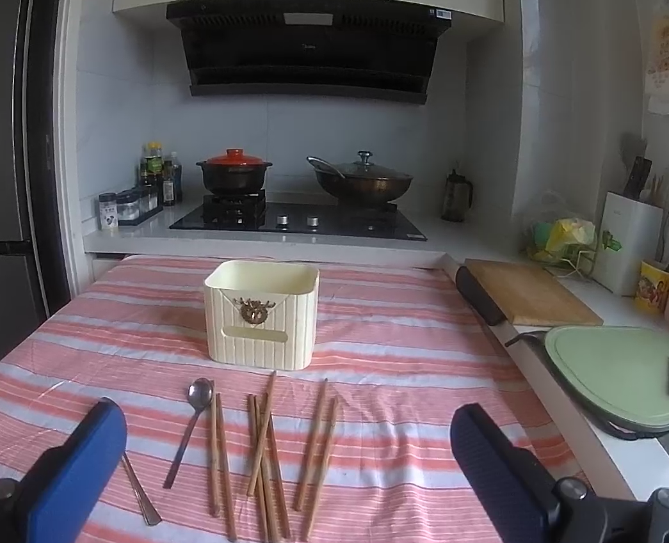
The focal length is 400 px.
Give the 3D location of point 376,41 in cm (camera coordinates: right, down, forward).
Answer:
(16.4, -78.3, 117.3)

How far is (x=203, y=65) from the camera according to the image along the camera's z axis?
1.21 metres

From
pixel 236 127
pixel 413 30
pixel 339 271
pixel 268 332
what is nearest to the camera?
pixel 268 332

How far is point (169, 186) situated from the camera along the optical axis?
1.38 m

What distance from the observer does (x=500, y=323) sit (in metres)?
0.67

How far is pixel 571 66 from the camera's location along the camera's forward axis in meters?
0.92

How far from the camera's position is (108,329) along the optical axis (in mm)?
608

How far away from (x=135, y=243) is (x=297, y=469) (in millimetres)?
833

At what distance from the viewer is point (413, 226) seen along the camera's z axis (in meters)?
1.26

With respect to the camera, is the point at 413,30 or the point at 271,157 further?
the point at 271,157

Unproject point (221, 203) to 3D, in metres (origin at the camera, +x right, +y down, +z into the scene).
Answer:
(-0.358, -0.221, 1.208)

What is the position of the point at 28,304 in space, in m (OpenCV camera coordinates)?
(-0.953, 0.095, 0.958)

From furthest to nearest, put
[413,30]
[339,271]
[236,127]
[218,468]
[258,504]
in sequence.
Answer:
1. [236,127]
2. [413,30]
3. [339,271]
4. [218,468]
5. [258,504]

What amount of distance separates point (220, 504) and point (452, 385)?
0.37m

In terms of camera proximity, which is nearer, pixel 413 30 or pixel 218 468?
pixel 218 468

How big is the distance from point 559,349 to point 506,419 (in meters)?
0.14

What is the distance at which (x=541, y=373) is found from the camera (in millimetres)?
510

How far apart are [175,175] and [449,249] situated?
1034 millimetres

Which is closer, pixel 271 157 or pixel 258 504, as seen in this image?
pixel 258 504

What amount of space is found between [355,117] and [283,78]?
31.9cm

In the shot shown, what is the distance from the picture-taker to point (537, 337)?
56.7 centimetres

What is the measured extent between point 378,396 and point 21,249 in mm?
1093

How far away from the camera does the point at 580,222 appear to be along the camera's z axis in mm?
865
